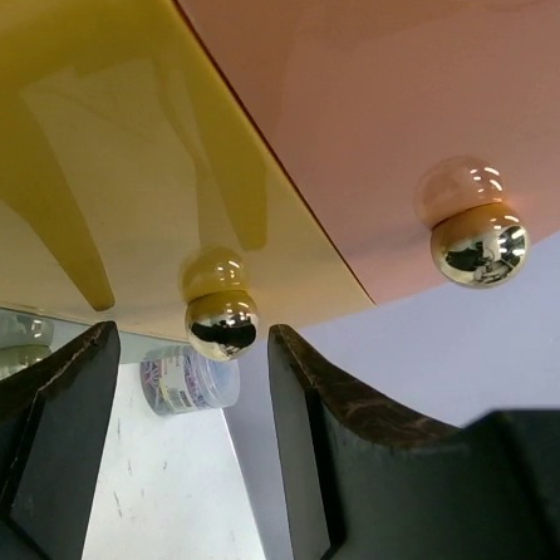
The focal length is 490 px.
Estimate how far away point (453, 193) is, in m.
0.115
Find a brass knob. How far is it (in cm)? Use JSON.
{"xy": [482, 244], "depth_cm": 12.1}
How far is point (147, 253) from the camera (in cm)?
11.5
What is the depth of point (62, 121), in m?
0.070
